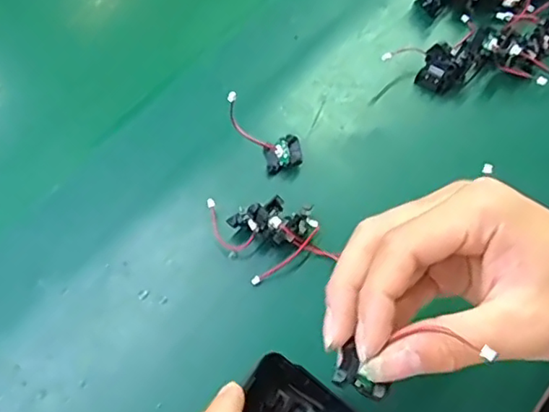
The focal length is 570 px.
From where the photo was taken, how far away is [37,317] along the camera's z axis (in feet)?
1.08

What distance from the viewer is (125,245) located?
1.139ft

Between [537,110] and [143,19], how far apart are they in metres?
0.86

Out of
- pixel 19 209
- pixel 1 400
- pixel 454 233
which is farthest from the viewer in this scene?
pixel 19 209

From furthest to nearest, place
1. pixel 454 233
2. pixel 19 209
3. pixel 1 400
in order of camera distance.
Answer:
pixel 19 209 > pixel 1 400 > pixel 454 233

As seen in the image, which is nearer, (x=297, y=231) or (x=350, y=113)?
(x=297, y=231)

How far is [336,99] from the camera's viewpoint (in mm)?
392

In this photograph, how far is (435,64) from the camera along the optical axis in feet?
1.27

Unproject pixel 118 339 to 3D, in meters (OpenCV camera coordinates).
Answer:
(-0.089, 0.076, 0.324)

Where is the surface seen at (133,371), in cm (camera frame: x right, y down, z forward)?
(-7.8, 9.2, 31.8)

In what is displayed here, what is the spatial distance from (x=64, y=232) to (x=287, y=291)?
143 millimetres

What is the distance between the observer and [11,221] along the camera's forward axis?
1.163 ft

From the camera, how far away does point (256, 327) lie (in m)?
0.33

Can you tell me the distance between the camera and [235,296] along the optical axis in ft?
1.11

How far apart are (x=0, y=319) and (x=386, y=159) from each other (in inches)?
10.18

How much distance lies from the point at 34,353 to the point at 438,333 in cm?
22.3

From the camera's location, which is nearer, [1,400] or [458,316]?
[458,316]

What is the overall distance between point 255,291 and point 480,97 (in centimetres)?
20.7

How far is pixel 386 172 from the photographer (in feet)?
1.25

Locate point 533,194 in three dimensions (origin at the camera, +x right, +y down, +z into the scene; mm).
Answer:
(171, -8, 382)

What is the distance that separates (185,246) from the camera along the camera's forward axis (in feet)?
1.14

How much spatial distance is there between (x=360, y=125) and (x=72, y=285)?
0.21 metres
